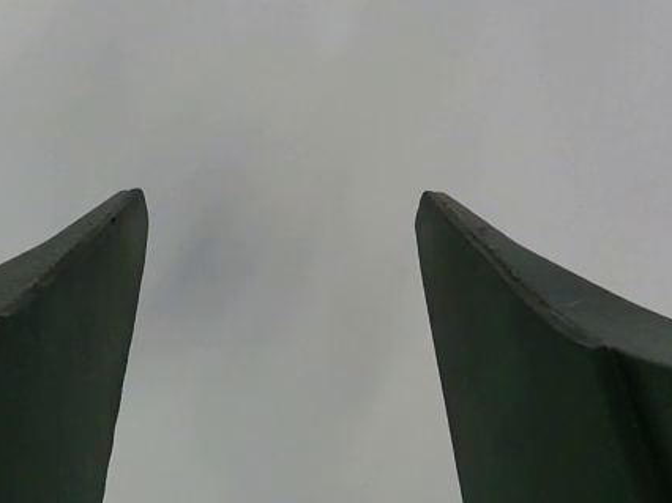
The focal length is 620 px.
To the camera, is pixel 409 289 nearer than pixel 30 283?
No

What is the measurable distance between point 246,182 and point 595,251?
22.4 centimetres

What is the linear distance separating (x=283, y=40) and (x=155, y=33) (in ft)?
0.26

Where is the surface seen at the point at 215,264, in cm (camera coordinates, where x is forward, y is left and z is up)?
(33.3, 6.6, -0.7)

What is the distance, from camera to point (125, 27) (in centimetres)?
35.1

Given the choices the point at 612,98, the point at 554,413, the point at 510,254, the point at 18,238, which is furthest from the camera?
the point at 612,98

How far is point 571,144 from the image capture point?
421 millimetres

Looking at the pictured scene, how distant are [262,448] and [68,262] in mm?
242

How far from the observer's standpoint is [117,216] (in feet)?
0.41

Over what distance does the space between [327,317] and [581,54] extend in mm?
270

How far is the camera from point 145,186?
33.2 cm

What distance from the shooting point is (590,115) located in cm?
43.3

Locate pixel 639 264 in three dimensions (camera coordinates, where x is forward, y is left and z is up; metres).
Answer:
(0.412, -0.193, -0.007)

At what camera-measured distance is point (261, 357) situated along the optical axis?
1.080 feet

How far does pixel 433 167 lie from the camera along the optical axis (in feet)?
1.27

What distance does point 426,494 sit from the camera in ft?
1.11

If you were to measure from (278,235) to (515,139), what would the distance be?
0.17 m

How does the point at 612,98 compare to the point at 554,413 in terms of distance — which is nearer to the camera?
the point at 554,413

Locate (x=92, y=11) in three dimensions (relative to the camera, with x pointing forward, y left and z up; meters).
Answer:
(0.347, 0.145, 0.143)

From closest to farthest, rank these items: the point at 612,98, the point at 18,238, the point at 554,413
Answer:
1. the point at 554,413
2. the point at 18,238
3. the point at 612,98

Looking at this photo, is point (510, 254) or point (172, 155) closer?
point (510, 254)

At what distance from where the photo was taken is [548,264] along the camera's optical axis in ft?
0.35

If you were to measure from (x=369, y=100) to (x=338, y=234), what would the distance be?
9.1 centimetres
